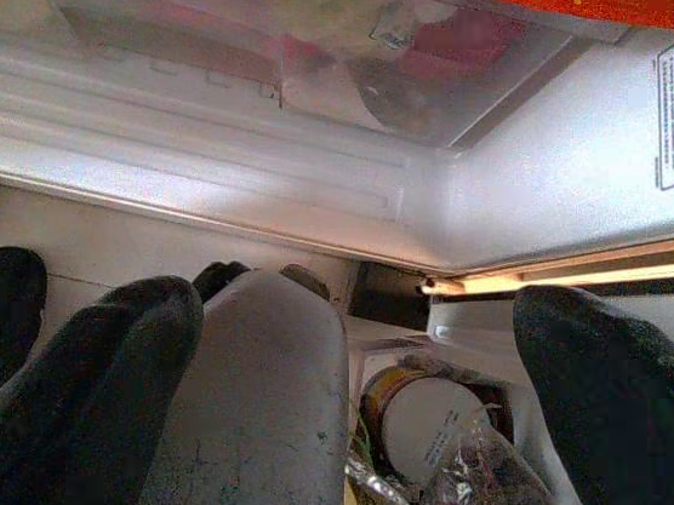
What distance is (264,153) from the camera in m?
0.449

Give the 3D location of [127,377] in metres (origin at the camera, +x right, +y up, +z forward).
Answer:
(-0.030, -0.018, 0.071)

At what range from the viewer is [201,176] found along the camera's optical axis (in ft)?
1.468

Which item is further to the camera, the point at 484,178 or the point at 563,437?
the point at 484,178

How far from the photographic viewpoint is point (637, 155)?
0.228m

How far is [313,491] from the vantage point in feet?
0.336

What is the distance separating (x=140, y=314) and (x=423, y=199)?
0.408 metres

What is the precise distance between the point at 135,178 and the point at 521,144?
332 mm

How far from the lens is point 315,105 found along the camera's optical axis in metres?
0.424

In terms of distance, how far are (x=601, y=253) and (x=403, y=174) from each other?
0.233 meters

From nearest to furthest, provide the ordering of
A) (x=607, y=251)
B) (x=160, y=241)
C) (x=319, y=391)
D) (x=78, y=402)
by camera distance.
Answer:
(x=78, y=402)
(x=319, y=391)
(x=607, y=251)
(x=160, y=241)

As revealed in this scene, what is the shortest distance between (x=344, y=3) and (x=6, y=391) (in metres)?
0.297

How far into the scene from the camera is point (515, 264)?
35.7 cm

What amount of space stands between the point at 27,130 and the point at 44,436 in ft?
1.538

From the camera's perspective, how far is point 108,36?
37.5cm

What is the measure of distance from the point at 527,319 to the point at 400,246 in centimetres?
36.1

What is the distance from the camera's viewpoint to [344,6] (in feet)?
0.999

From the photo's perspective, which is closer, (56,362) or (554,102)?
(56,362)

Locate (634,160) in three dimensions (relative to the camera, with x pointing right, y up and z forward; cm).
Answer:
(14.0, 4.3, 22.9)

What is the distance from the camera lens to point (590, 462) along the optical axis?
0.079 meters

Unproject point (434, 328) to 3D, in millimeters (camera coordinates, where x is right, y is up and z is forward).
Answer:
(101, -79, 509)

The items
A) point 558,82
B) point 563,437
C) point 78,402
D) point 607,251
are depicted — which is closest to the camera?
point 78,402
